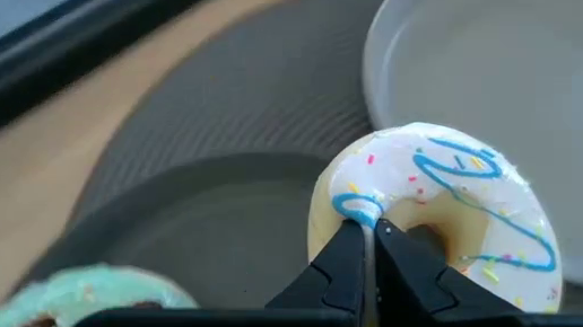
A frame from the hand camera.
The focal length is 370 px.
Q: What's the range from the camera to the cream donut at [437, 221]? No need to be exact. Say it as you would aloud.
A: Eleven centimetres.
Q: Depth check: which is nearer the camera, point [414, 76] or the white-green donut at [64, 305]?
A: The white-green donut at [64, 305].
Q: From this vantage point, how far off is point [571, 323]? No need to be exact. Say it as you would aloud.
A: Three centimetres.
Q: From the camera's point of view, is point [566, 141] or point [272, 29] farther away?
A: Point [272, 29].
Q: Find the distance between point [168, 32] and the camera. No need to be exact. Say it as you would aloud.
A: Twenty-one centimetres.
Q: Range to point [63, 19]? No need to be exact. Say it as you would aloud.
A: Nineteen centimetres.
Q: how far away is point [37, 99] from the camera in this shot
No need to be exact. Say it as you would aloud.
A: Nineteen centimetres.
